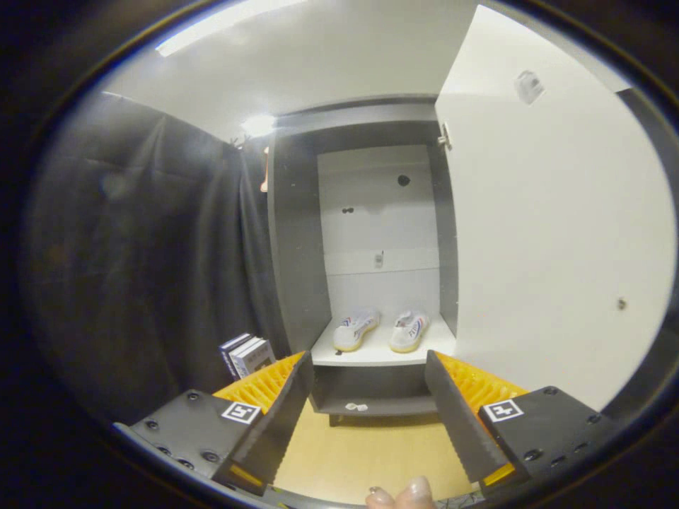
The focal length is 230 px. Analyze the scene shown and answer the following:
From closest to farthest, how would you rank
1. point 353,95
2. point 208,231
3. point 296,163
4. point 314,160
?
point 353,95 → point 296,163 → point 314,160 → point 208,231

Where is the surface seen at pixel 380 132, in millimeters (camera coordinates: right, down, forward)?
(88, -346, 491)

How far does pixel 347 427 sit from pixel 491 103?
85.4 cm

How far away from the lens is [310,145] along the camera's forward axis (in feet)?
1.901

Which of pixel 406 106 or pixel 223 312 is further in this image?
pixel 223 312

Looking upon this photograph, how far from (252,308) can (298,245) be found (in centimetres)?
70.4

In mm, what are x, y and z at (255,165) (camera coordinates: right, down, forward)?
(-432, -506, 1026)

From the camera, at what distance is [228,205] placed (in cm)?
101.3

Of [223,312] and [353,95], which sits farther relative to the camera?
[223,312]

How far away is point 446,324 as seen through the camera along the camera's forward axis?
532 mm

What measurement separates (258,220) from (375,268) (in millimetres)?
619

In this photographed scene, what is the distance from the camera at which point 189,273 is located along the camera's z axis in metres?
0.798

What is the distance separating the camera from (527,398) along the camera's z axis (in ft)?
0.166

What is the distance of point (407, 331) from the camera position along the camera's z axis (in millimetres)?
472

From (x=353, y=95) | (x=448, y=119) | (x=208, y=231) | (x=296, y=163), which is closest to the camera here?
(x=448, y=119)

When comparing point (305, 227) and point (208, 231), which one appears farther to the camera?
point (208, 231)

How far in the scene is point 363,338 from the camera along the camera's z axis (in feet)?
1.744

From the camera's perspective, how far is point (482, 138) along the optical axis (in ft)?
0.703

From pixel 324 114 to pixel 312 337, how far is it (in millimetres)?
588

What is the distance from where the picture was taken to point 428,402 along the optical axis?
0.428 metres

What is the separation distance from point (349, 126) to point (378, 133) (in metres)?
0.098

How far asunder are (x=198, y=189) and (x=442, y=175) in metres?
0.946

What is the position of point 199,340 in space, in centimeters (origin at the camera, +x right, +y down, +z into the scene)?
(-59.4, 38.6, 76.7)
